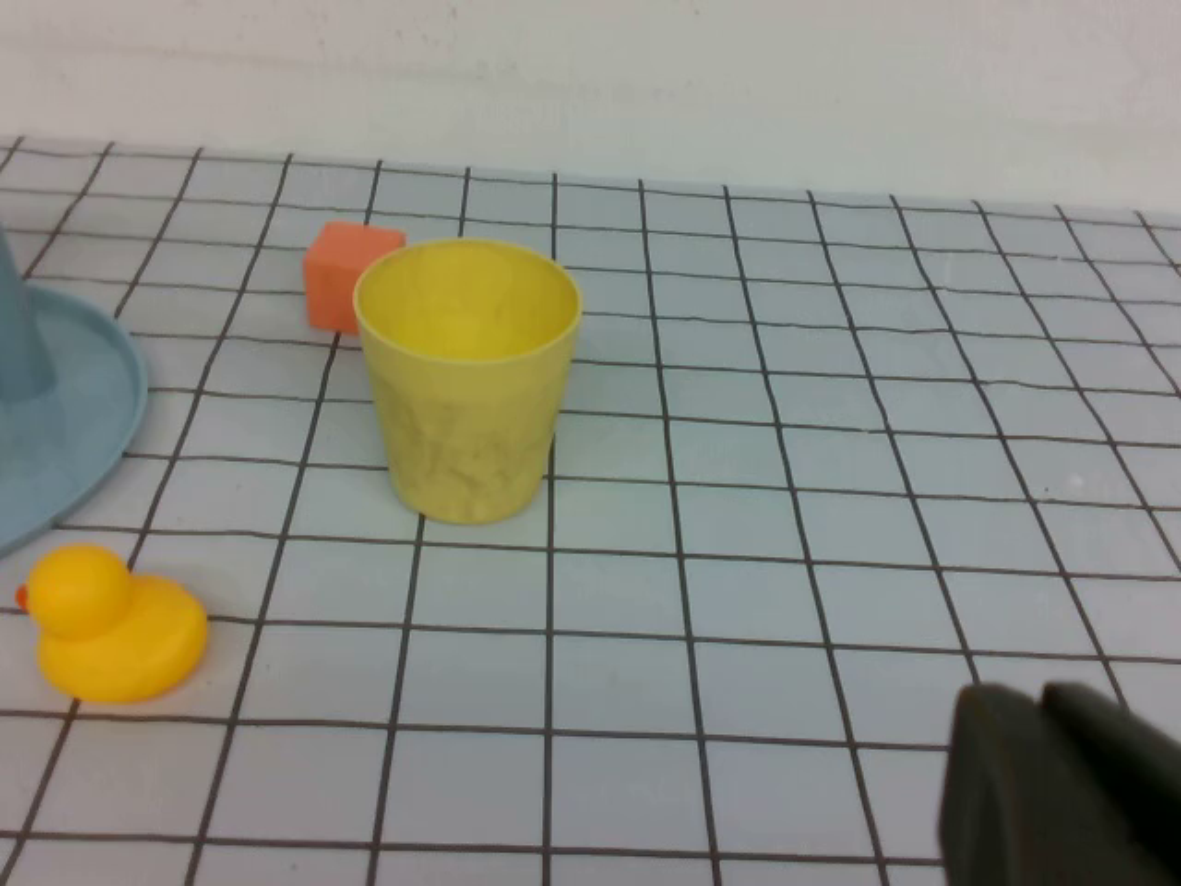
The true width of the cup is 6.5 cm.
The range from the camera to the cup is 35.1 cm.
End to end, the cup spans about 10.4 cm.
